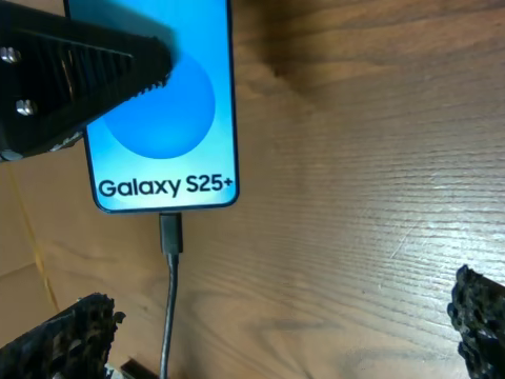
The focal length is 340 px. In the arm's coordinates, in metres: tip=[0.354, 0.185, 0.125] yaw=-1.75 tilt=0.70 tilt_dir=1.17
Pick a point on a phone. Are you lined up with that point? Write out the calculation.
Phone: pixel (160, 141)
Going straight down, the gripper lands at: (420, 196)
Offset right in the picture ≈ -0.099 m
Offset up in the picture ≈ 0.034 m
Picture right, in the arm's axes = (cos(yaw), sin(yaw)) = (cos(-1.75), sin(-1.75)) = (-0.178, -0.984)
Picture up, in the arm's axes = (-sin(yaw), cos(yaw)) = (0.984, -0.178)
Move = offset right × picture right + offset up × picture up = -0.099 × (-0.178, -0.984) + 0.034 × (0.984, -0.178) = (0.051, 0.091) m
Goal = tip + move = (0.354, 0.185) + (0.051, 0.091) = (0.405, 0.276) m
Distance to move = √(0.051² + 0.091²) = 0.104 m
Lined up (within 0.02 m)? 0.104 ≥ 0.02, so no
